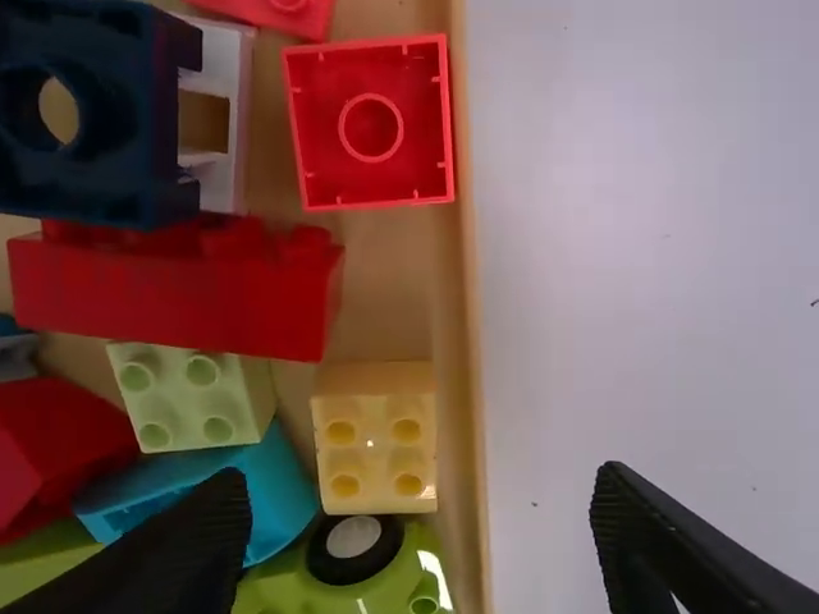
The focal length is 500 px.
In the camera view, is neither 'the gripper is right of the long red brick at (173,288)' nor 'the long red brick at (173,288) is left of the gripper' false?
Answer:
yes
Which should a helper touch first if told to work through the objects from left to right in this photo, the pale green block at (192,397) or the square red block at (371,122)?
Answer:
the pale green block
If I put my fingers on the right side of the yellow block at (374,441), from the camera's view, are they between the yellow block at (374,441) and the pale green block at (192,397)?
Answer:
no
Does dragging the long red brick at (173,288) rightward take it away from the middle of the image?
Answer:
no
